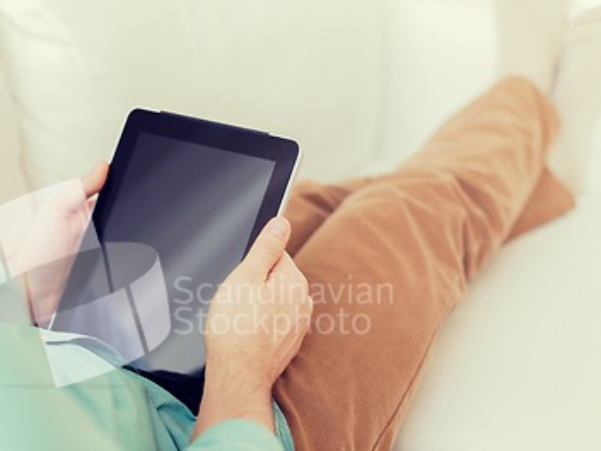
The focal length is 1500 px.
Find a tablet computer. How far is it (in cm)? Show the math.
Position in the image: (171, 236)
Endpoints: (116, 349), (226, 127)
Apparent size = sqrt((226 - 116)**2 + (349 - 127)**2) = 248 px
True size ~ 20.5 cm
Distance from the camera = focal length * true size / apparent size = 1500 * 20.5 / 248 = 124.0 cm
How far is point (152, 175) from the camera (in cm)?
126.0
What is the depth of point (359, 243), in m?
1.376
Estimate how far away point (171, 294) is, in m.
1.241
